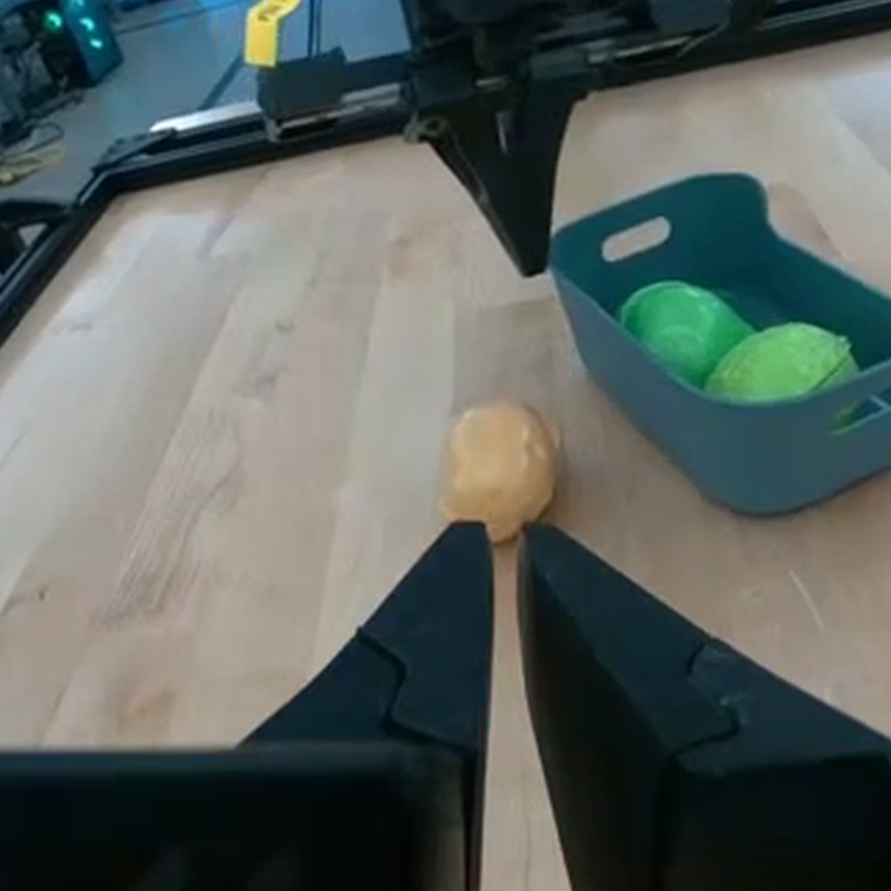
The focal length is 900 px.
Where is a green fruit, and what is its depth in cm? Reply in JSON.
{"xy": [792, 362], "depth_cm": 30.4}
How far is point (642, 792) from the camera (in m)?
0.06
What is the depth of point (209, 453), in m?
0.42
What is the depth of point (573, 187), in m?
0.56
